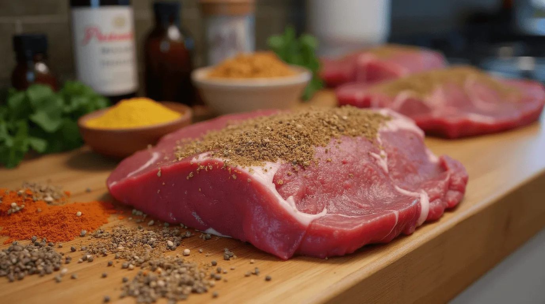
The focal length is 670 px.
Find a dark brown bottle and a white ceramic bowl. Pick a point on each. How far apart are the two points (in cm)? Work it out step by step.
Dark brown bottle: pixel (31, 62), depth: about 64.5 cm
White ceramic bowl: pixel (250, 90), depth: about 69.7 cm
Difference in the image plane: about 21.1 cm
Depth difference = 69.7 - 64.5 = 5.2 cm
Total distance = sqrt(difference in the image plane^2 + depth difference^2) = sqrt(21.1^2 + 5.2^2) = 21.7 cm
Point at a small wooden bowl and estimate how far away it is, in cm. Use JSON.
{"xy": [130, 135], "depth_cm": 59.6}
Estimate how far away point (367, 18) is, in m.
1.002
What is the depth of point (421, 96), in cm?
73.1
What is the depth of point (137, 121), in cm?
60.9
